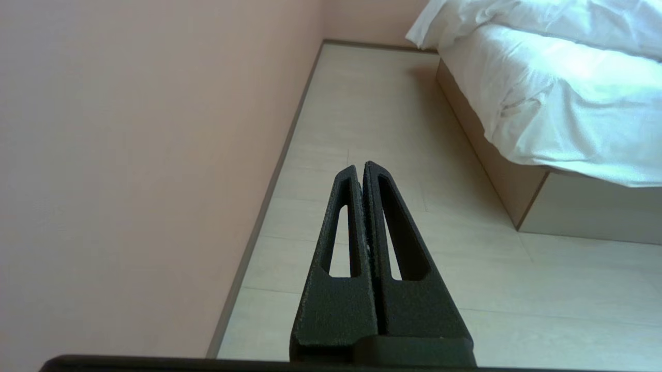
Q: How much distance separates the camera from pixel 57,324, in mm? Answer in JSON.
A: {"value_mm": 298}
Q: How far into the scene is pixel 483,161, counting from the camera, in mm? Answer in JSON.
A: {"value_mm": 1440}
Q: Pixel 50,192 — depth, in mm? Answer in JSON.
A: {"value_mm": 276}
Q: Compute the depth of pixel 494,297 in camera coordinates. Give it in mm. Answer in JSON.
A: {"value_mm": 923}
